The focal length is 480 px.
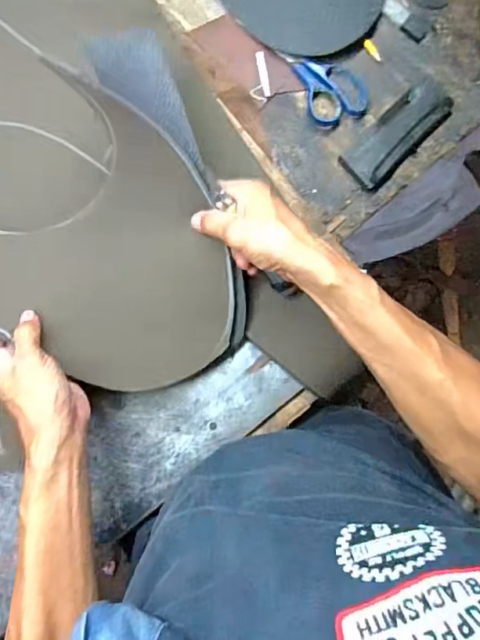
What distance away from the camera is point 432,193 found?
124.7 centimetres

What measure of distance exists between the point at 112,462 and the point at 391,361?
0.30 m

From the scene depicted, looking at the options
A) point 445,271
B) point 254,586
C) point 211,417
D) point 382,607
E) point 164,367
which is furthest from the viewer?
point 445,271

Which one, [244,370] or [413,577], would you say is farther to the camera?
[244,370]

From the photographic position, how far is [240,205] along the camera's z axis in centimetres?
41.1

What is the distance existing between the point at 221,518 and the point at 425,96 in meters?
0.49

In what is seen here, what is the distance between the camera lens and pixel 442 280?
4.659 ft

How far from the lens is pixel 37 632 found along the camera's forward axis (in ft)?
1.21

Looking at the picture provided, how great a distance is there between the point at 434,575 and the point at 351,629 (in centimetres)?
4.6

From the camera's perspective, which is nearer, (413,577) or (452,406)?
(413,577)

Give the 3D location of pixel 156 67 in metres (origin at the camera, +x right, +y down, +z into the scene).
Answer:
(-0.074, -0.225, 0.406)

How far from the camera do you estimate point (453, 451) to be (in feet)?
1.26

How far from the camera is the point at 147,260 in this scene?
21.47 inches

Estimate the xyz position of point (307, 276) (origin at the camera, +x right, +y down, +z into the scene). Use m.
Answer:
(0.056, -0.037, 0.395)

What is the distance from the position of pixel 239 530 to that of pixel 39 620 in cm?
16.2

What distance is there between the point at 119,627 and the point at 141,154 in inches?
16.56

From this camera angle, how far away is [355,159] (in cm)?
52.5

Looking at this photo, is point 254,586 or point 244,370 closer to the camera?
point 254,586

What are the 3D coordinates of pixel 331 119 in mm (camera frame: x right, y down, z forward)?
(105, -231, 526)

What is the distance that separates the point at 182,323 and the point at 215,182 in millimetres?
192

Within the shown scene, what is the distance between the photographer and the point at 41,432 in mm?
397

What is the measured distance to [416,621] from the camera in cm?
21.9

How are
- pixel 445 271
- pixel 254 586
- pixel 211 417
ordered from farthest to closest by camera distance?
pixel 445 271
pixel 211 417
pixel 254 586
